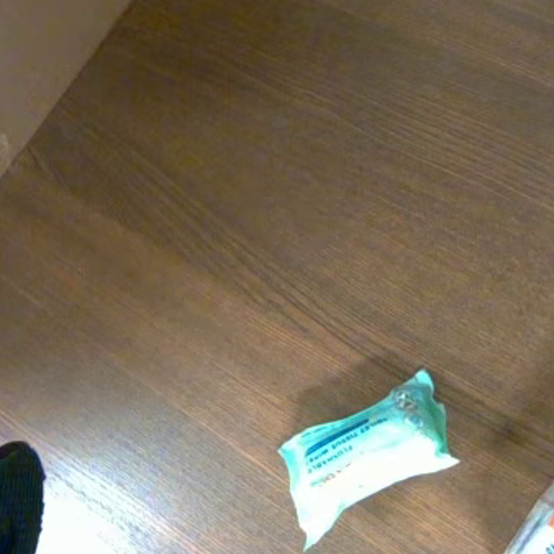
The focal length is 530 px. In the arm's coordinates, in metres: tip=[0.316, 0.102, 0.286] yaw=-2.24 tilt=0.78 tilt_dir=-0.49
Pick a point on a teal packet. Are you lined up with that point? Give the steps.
Teal packet: at (367, 451)
Where the gripper would land if it went straight down: (408, 458)
Gap right in the picture ≈ -0.025 m
Gap up in the picture ≈ 0.004 m
Picture right, in the arm's axes = (cos(yaw), sin(yaw)) = (cos(-2.24), sin(-2.24)) = (-0.620, -0.784)
Picture up, in the arm's axes = (-sin(yaw), cos(yaw)) = (0.784, -0.620)
Move = gap right × picture right + gap up × picture up = -0.025 × (-0.620, -0.784) + 0.004 × (0.784, -0.620) = (0.019, 0.017) m
Target = tip + move = (0.316, 0.102) + (0.019, 0.017) = (0.335, 0.119) m
Length of the move = √(0.019² + 0.017²) = 0.025 m
Lined up (within 0.02 m)? 0.025 ≥ 0.02, so no
